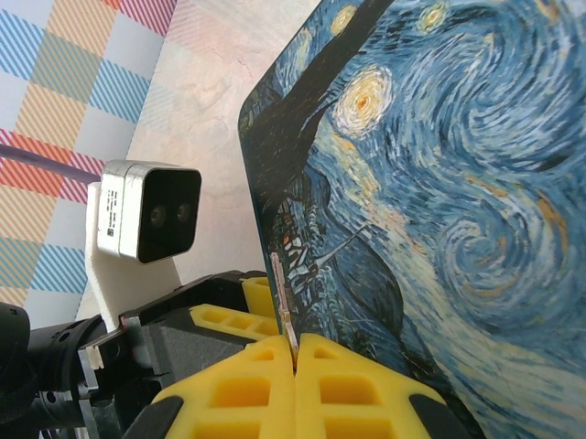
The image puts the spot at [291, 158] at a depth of 13.5 centimeters.
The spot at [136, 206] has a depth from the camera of 14.5 centimeters.
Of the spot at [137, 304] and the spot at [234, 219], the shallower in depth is the spot at [137, 304].
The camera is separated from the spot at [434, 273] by 8.4 centimeters.
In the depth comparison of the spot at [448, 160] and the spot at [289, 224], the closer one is the spot at [448, 160].
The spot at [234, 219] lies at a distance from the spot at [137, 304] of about 14.6 centimeters.
